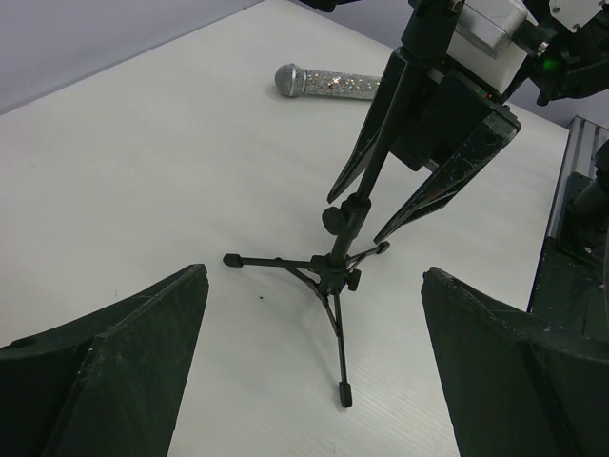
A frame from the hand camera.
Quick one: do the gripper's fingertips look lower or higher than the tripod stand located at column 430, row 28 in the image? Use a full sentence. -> The gripper's fingertips are lower in the image.
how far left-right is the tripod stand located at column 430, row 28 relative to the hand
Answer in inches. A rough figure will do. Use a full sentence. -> The lateral move that lines the hand up with the tripod stand located at column 430, row 28 is 2in right.
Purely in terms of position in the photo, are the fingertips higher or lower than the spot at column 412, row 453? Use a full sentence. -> The fingertips are higher in the photo.
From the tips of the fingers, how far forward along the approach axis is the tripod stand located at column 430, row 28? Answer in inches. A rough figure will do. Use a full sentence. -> Along the gripper's pointing direction, the tripod stand located at column 430, row 28 lies ahead of the fingertips by 4in.
